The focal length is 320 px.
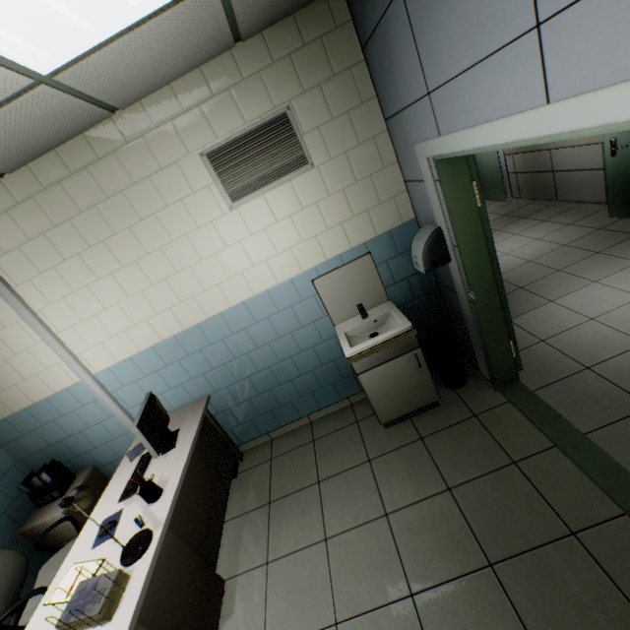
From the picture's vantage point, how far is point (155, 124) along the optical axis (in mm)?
2367

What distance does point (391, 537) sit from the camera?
7.23ft

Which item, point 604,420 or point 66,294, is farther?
point 66,294

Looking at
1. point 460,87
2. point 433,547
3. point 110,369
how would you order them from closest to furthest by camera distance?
point 460,87, point 433,547, point 110,369

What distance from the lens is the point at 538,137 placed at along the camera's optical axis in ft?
3.92

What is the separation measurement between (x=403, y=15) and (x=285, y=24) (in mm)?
999

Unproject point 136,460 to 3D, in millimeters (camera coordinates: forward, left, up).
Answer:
(2832, 1606, -1305)

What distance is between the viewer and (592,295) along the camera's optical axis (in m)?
3.32

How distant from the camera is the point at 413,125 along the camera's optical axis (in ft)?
6.80

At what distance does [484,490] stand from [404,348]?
3.71 ft

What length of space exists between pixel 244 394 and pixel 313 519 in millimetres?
1360

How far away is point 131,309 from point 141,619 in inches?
86.7

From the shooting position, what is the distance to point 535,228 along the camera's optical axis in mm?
5137

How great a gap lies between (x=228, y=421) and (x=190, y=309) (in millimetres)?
1359

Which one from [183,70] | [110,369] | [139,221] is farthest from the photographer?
[110,369]

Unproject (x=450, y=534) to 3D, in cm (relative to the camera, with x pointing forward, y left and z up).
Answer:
(207, -89, -144)

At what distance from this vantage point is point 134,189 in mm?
2520

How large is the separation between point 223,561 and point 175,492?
88 centimetres

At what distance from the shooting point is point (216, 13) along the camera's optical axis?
1757 mm

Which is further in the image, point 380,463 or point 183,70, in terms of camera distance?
point 380,463

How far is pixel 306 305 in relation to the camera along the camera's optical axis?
304cm

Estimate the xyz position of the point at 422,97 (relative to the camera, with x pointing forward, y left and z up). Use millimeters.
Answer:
(1823, -624, 1256)
